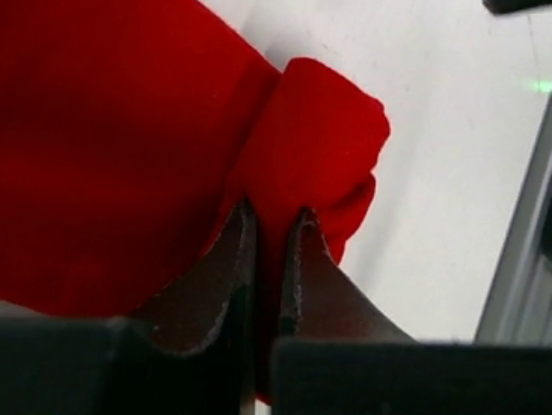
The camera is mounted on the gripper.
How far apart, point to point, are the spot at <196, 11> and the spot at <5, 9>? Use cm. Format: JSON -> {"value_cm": 4}
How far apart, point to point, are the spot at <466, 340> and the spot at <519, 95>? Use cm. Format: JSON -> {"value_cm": 11}
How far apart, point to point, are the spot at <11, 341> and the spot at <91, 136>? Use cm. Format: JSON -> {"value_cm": 10}
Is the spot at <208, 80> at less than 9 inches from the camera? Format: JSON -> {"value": true}
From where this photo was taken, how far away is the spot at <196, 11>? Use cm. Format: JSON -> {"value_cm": 14}
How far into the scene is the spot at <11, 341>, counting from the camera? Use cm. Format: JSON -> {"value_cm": 4}
